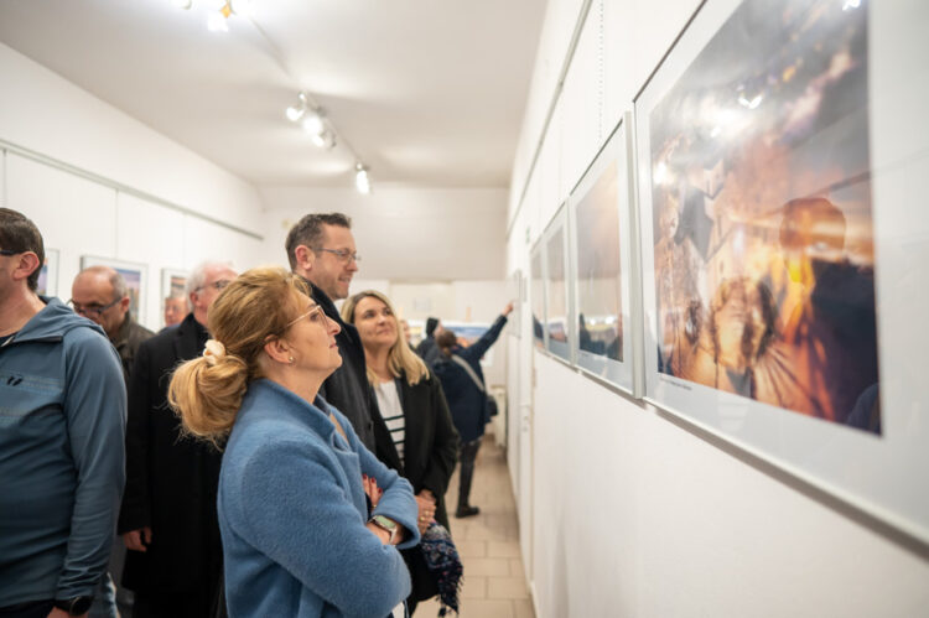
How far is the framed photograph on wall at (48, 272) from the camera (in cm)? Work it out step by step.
Endpoints: (49, 248), (46, 296)
Physical size ≈ 36.1 cm
Size in the image = sqrt((49 - 46)^2 + (296 - 248)^2) = 48 px
Focal length ≈ 520 px
Depth = focal length * physical size / size in the image = 520 * 36.1 / 48 = 391.1 cm
